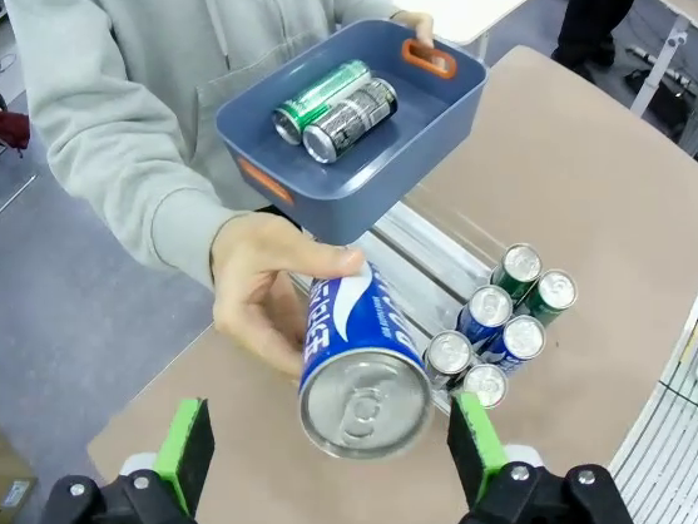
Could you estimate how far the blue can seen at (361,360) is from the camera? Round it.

Around 19 cm.

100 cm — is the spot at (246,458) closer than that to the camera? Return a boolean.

True

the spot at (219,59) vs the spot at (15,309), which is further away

The spot at (15,309).

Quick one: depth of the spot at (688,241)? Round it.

Around 69 cm.

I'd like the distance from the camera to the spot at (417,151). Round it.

Around 44 cm.

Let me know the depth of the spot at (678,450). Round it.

Around 65 cm.

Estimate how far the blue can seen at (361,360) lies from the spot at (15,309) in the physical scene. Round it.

Around 210 cm.

